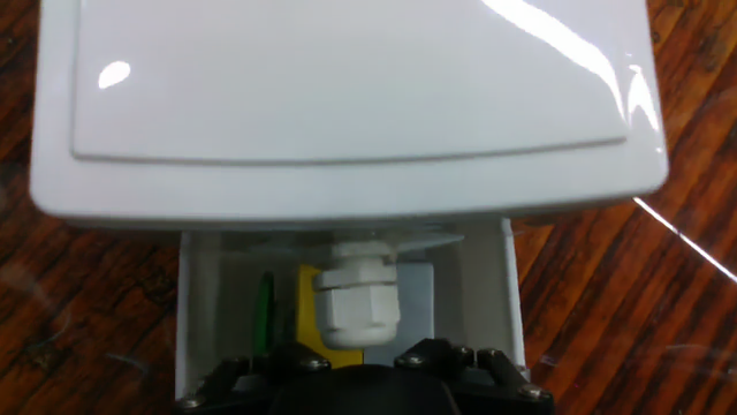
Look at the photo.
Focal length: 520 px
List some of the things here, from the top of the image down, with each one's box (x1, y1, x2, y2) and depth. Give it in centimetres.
white plastic box: [31, 0, 668, 229], 13.4 cm
white cable gland: [313, 256, 400, 349], 15.6 cm

